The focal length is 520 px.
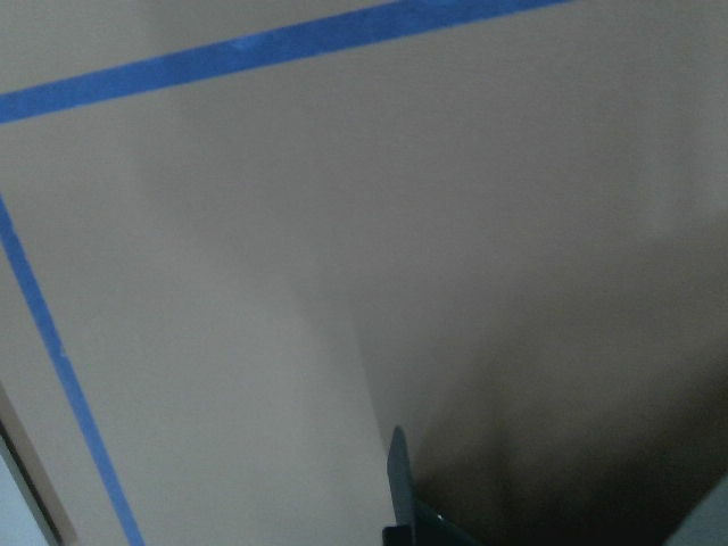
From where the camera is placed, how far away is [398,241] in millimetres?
180

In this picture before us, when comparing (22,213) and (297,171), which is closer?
(297,171)

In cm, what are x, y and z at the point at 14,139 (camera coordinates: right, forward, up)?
(-13.2, 19.7, 5.0)

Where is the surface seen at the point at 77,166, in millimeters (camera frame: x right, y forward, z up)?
(-107, 195, 39)

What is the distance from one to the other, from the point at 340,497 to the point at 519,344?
106 millimetres

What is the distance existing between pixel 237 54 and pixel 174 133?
3.6cm

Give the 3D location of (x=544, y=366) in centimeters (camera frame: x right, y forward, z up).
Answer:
(6.4, 18.5, -3.4)

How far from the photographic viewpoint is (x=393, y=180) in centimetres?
17.3

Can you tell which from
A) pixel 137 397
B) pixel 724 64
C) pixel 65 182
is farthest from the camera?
pixel 137 397

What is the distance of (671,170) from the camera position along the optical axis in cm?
15.4

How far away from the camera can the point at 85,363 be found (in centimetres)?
23.1

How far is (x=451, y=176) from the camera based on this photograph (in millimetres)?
169

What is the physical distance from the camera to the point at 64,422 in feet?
0.81

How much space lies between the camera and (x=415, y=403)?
0.20 m

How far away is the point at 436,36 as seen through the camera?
0.15 m

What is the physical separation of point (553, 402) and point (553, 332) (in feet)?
0.09

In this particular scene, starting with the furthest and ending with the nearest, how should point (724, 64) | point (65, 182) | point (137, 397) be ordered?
point (137, 397) > point (65, 182) > point (724, 64)

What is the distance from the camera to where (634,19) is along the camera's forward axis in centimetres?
14.3

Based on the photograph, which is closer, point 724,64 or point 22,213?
point 724,64

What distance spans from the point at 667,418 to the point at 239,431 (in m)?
0.17

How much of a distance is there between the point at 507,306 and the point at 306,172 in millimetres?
83

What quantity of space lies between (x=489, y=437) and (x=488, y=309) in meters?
0.05
